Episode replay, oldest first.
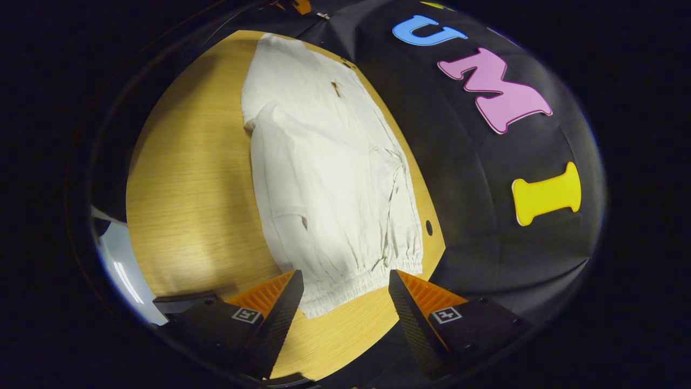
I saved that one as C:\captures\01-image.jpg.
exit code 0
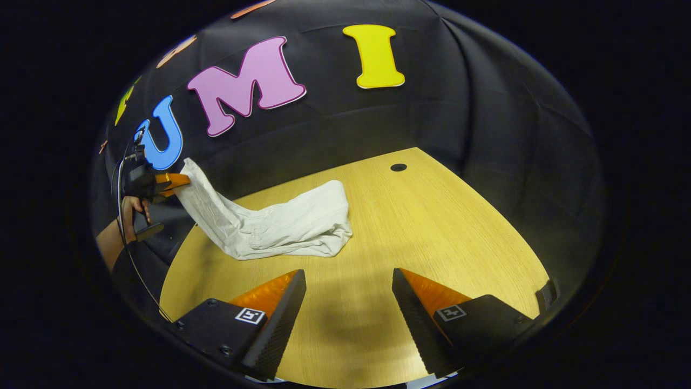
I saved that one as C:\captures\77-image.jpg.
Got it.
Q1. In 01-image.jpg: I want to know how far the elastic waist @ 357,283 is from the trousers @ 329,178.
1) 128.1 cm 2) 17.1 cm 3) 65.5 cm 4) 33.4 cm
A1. 2) 17.1 cm

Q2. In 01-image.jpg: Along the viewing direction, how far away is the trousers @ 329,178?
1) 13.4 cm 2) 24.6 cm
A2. 2) 24.6 cm

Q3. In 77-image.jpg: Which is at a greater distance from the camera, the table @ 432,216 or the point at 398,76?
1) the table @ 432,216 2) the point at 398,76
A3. 2) the point at 398,76

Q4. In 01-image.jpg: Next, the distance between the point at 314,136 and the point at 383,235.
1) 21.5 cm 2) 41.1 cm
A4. 1) 21.5 cm

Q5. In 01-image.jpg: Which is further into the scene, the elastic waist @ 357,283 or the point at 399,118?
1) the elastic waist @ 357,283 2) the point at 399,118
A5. 2) the point at 399,118

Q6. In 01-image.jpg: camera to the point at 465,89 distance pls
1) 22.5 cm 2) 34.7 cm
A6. 2) 34.7 cm

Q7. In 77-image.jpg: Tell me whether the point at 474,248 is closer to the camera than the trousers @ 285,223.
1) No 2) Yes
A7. 2) Yes

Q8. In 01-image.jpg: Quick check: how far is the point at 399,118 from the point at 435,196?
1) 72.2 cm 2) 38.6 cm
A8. 2) 38.6 cm

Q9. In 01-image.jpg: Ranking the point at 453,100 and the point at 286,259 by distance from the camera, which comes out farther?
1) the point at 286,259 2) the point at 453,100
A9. 2) the point at 453,100

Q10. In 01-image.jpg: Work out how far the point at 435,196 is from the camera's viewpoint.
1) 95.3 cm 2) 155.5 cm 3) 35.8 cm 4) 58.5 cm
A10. 4) 58.5 cm

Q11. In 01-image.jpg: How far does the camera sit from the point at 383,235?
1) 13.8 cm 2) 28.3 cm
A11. 2) 28.3 cm

